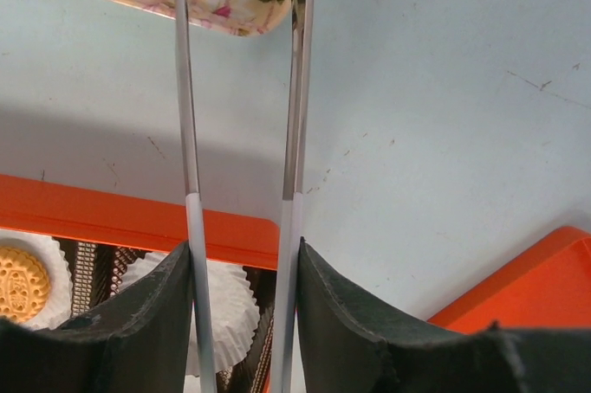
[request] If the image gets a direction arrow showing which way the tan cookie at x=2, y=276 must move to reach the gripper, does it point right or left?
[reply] right
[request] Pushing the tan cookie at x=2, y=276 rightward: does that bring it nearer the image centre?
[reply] yes
